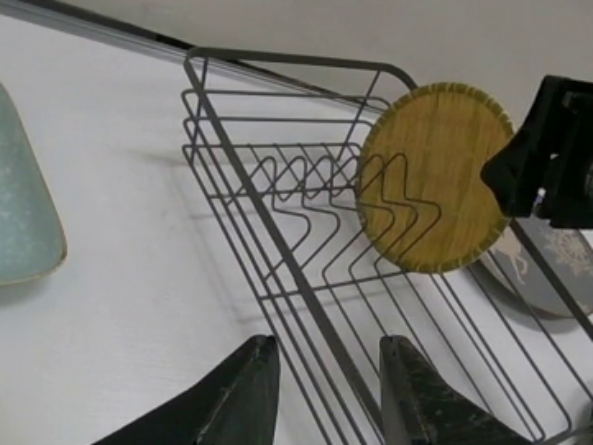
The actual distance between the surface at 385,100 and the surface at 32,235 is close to 19.4 inches.
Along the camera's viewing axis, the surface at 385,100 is 32.7 inches out.
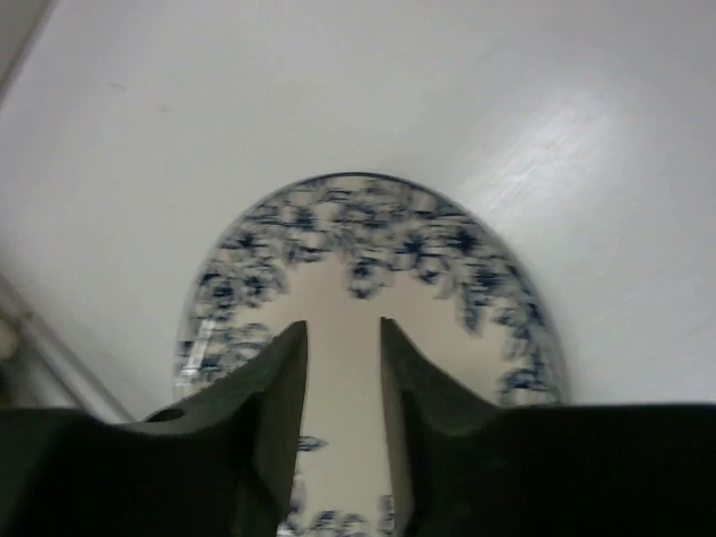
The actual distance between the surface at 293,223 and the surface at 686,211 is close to 7.0 inches.
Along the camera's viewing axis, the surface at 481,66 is 8.6 inches out.
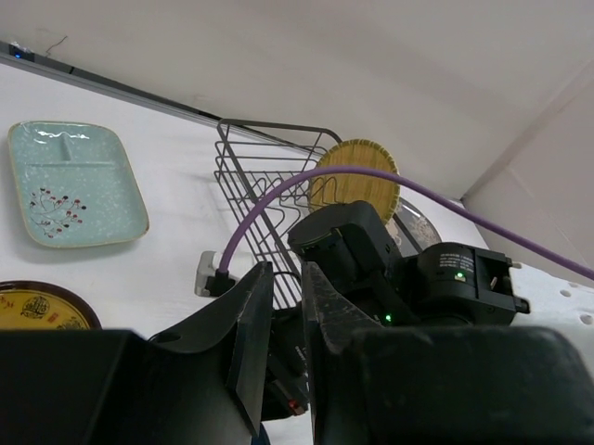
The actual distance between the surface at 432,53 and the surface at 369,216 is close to 23.4 inches.
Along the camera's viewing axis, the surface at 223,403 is 2.5 inches out.
